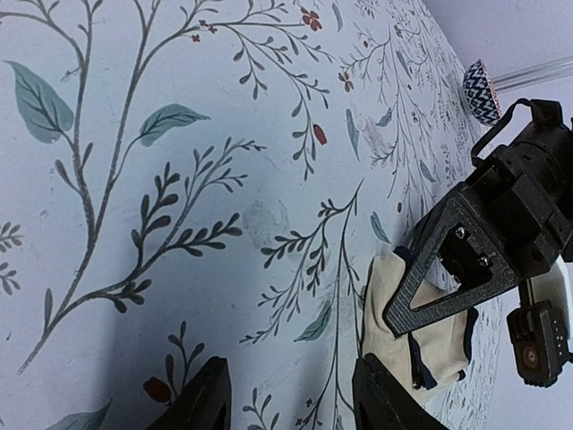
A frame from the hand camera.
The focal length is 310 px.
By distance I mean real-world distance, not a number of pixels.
Give me the direct distance from pixel x=148, y=37 to pixel x=229, y=277. Round it.

Approx. 9 cm.

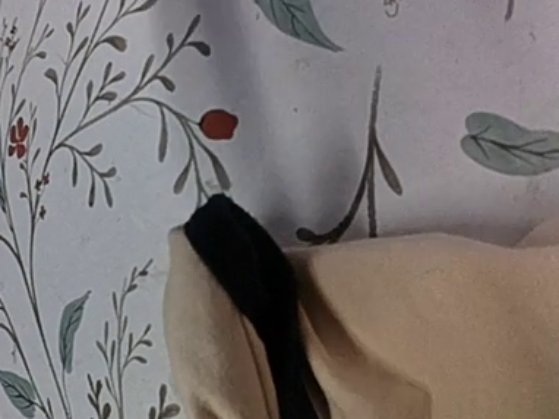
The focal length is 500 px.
Give me the direct distance from pixel x=190, y=97 to pixel x=53, y=156. Round it.

Approx. 6 cm.

